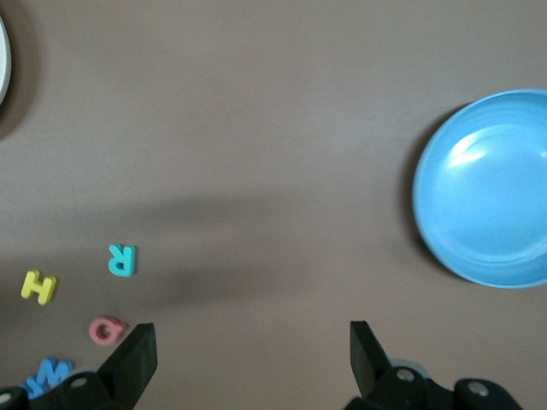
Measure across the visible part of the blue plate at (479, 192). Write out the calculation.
Physical span ≈ 18.5 cm
Opposite edges: (479, 100), (479, 283)
Apparent span = 283 - 100 = 183 px
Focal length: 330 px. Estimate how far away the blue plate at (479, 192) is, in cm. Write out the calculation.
Distance = focal length × physical span / apparent span = 330 × 18.5 / 183 = 33.4 cm
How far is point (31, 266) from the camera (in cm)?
37.9
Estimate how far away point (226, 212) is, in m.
0.364
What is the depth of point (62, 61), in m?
0.353
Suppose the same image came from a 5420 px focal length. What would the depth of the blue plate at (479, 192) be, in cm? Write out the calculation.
Distance = focal length × physical span / apparent span = 5420 × 18.5 / 183 = 547.9 cm
